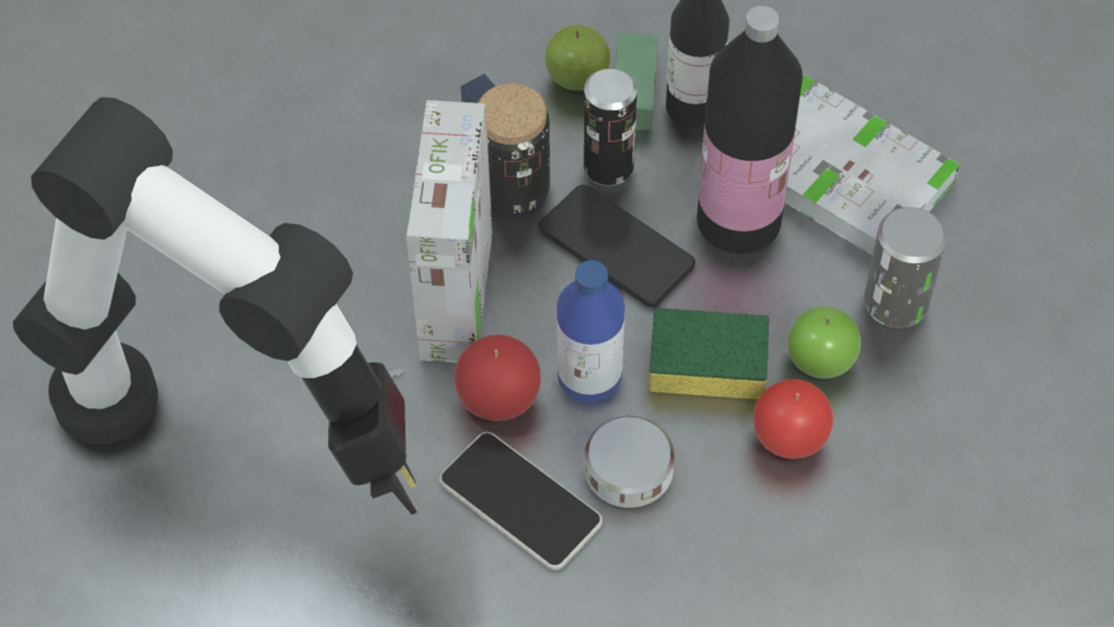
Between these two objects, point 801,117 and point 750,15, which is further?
point 801,117

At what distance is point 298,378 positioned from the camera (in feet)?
6.730

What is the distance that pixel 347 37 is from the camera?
90.27 inches

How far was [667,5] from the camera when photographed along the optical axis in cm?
231.7

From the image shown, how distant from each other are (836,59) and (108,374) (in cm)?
86.1

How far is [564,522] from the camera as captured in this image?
1.953 metres

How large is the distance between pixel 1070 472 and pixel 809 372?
10.45 inches

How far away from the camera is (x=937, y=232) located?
6.544 ft

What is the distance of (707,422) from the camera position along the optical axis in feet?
6.632

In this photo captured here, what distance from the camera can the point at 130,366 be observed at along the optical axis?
2.019 m

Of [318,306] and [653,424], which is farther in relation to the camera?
[653,424]

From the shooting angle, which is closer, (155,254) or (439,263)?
(439,263)

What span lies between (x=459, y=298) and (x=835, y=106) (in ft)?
1.634

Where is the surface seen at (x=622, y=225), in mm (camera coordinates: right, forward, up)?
(68, 2141, 90)

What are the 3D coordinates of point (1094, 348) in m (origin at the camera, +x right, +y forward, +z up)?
(0.534, 2.066, -0.035)

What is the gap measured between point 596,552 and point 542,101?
1.500ft

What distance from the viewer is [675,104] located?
2202mm
